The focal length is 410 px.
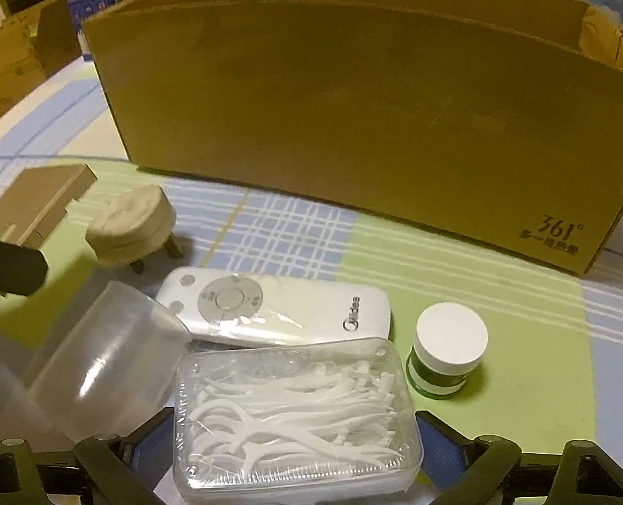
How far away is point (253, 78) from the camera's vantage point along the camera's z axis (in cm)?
21.2

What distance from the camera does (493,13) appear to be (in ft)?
0.987

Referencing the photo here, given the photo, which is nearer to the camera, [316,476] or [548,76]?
[316,476]

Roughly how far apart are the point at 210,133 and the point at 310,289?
0.125 m

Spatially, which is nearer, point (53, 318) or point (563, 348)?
point (563, 348)

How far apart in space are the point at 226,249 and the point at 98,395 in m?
0.118

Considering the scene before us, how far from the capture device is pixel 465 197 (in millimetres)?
217

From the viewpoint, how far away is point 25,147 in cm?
36.6

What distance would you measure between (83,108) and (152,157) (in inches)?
8.01

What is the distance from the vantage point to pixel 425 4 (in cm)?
32.2

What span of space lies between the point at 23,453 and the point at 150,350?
10.1 cm

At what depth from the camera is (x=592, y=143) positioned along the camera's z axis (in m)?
0.161

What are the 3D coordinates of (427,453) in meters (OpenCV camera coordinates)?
(0.034, 0.056, 0.107)

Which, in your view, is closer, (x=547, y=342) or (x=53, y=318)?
(x=547, y=342)

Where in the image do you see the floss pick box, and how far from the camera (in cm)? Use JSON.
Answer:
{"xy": [296, 420], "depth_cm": 11.7}

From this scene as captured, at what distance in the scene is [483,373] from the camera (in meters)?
0.180

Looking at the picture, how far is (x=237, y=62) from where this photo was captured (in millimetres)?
208

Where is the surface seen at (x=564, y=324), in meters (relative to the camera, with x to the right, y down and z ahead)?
(0.137, 0.034, 0.196)
